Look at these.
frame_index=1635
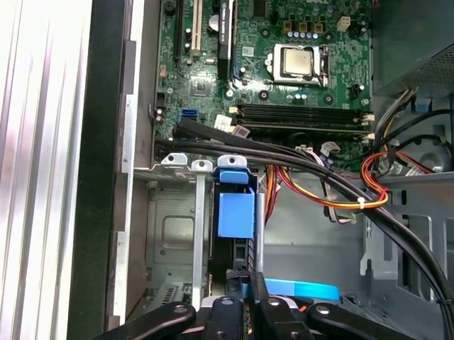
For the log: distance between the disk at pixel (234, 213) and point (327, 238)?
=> 20.6 centimeters
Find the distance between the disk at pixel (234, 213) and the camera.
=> 15.9 centimeters
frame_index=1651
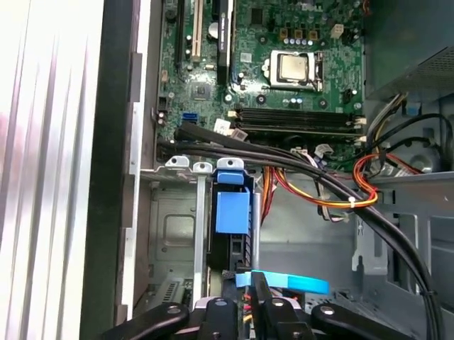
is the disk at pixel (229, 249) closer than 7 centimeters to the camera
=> No
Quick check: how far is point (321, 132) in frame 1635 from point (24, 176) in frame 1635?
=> 33.0 centimeters
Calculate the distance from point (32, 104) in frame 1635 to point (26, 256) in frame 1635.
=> 17.3 centimeters
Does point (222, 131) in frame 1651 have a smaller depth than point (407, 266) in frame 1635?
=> Yes
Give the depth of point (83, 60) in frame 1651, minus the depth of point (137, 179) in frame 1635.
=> 8.3 centimeters
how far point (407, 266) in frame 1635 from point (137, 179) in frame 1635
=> 30.6 centimeters
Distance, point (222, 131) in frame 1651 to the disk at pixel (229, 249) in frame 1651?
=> 12.4 centimeters
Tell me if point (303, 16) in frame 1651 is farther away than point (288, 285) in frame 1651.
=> Yes
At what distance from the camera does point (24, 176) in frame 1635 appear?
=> 31.3 centimeters
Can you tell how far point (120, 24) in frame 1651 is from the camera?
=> 16.8 centimeters
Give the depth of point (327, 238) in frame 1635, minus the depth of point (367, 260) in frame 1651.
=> 4.3 centimeters
